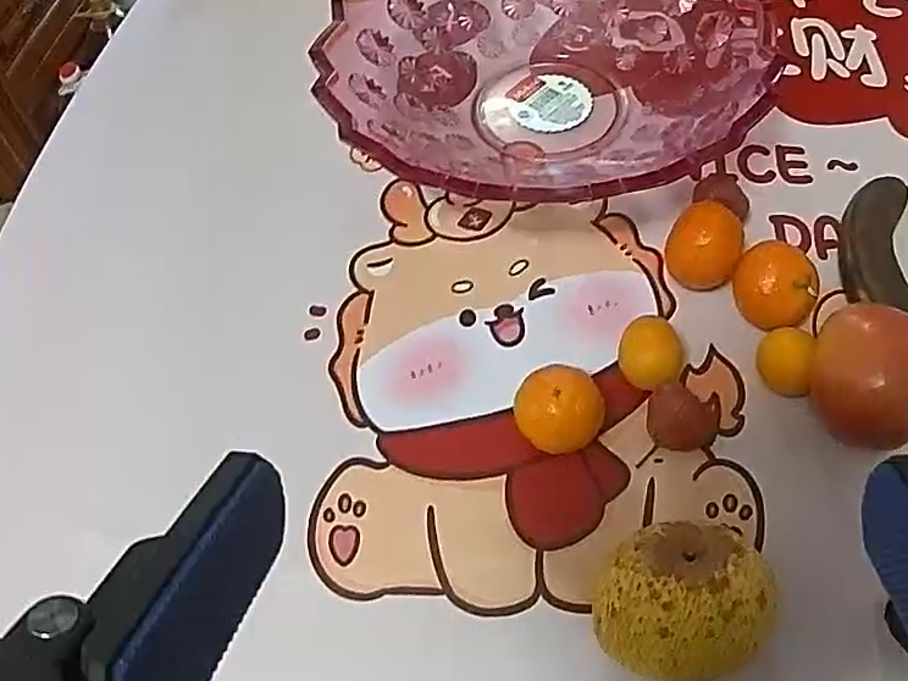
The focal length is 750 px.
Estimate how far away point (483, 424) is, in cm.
35.1
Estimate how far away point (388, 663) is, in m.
0.28
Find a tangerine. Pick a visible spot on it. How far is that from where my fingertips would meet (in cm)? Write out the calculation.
Where the fingertips would meet: pixel (562, 452), depth ≈ 13.1 cm
Tangerine: pixel (775, 280), depth ≈ 35.7 cm
Ahead = object depth - fingertip depth = 35.7 - 13.1 = 22.6 cm
Right of the fingertips ≈ 10.3 cm
Down from the fingertips ≈ -2.4 cm
Distance = √(ahead² + right² + down²) = √(22.6² + 10.3² + (-2.4)²) = 25.0 cm
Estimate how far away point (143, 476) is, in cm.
33.0
